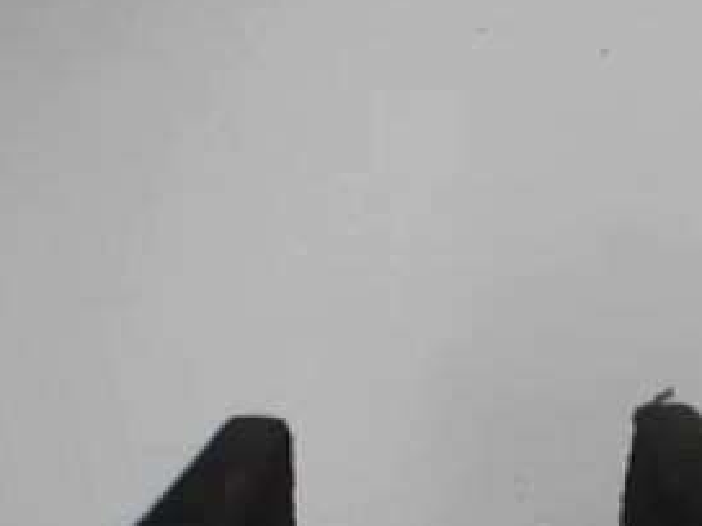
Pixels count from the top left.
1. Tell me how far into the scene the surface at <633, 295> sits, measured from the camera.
37 cm.
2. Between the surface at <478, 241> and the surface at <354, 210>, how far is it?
4 cm.
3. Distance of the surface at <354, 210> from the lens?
39 cm.
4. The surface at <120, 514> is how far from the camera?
34 cm.
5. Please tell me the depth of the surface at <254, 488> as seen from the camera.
10 cm.
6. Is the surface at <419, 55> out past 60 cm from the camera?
No.
